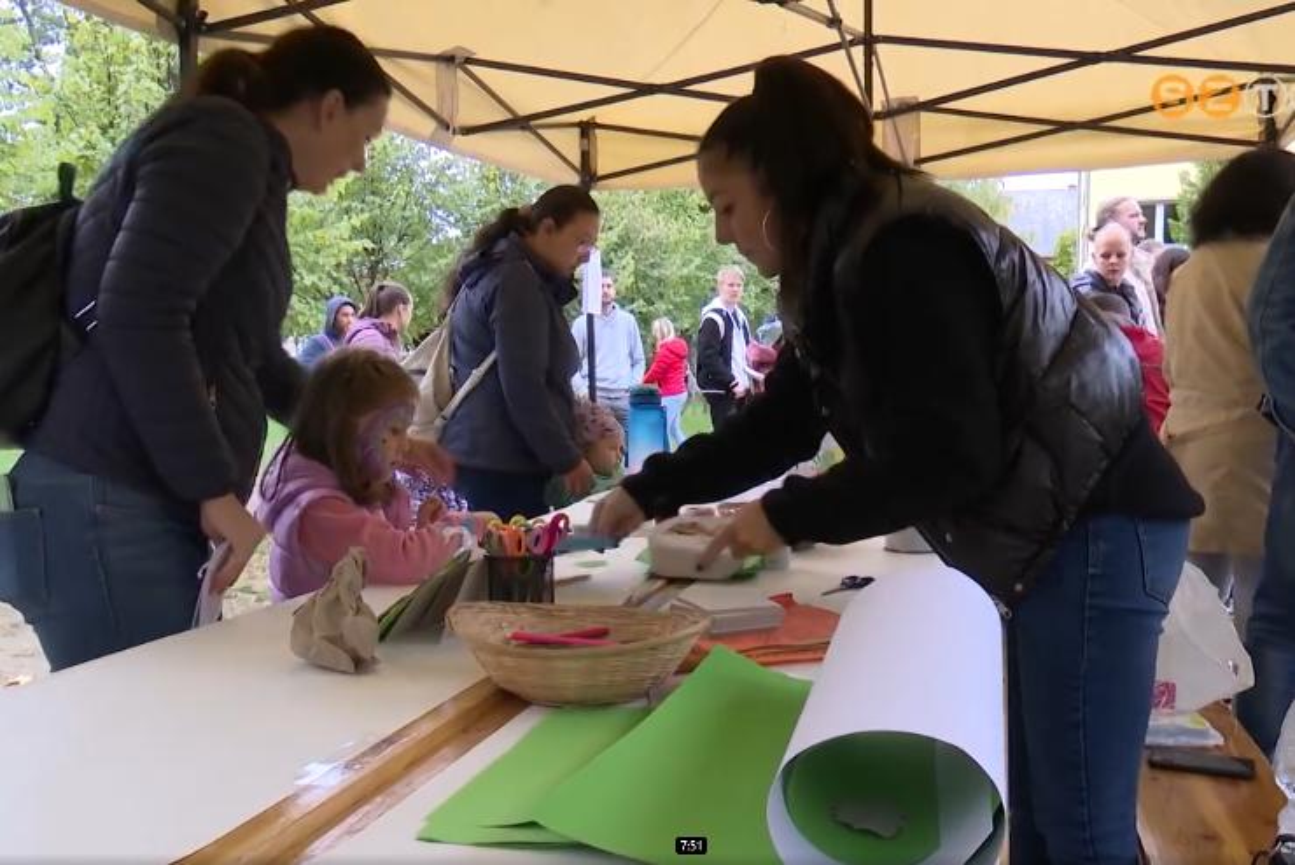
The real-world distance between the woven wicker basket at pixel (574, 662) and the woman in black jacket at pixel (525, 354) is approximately 1.93m.
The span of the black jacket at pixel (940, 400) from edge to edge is 0.45m.
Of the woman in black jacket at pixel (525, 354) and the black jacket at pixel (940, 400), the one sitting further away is the woman in black jacket.
